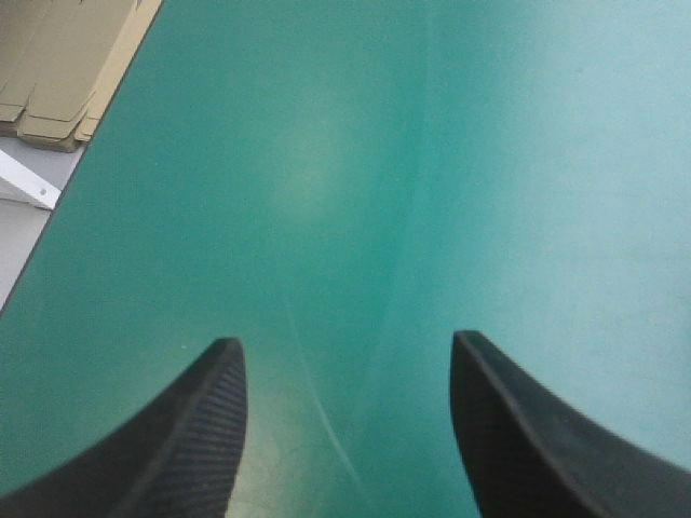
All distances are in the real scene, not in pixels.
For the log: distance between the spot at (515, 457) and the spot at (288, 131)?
236 millimeters
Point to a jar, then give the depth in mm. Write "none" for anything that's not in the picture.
none
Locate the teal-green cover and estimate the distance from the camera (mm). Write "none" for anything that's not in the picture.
(455, 162), 266 millimeters
